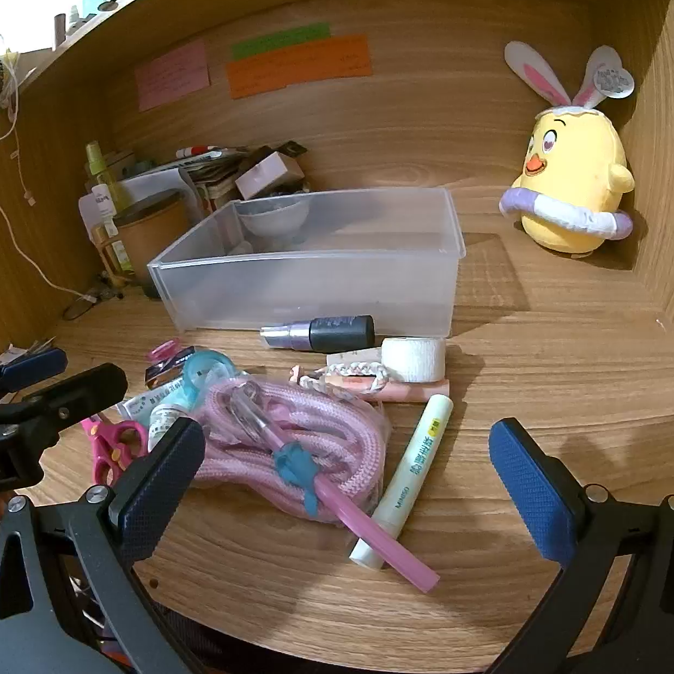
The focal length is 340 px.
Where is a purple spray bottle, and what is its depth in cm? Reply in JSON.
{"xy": [320, 334], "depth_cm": 24.1}
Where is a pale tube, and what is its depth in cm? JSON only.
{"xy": [407, 478], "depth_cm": 15.2}
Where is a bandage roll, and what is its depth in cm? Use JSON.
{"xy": [413, 358], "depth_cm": 18.8}
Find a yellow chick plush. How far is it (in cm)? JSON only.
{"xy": [571, 184], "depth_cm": 25.6}
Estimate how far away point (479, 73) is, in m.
0.317
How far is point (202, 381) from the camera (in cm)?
20.8
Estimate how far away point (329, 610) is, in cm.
11.2
